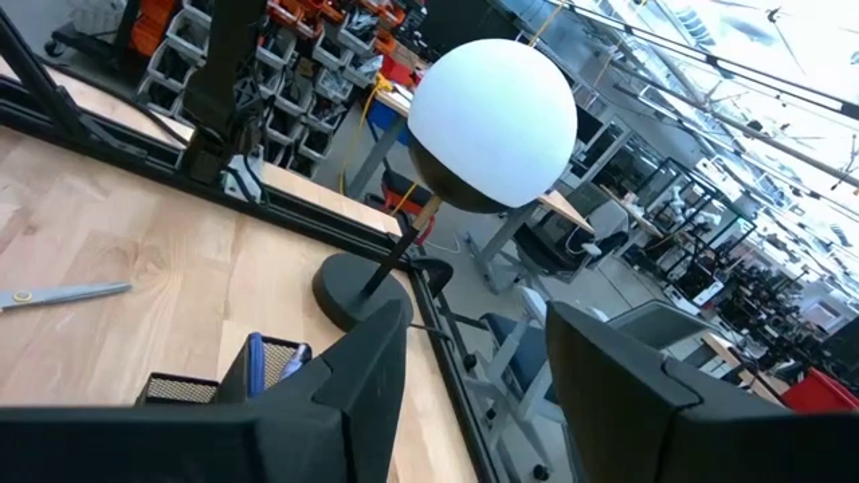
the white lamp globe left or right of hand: Right.
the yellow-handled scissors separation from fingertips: 42.1 cm.
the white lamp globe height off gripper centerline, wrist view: Up 1.4 cm.
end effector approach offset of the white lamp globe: 36.7 cm.
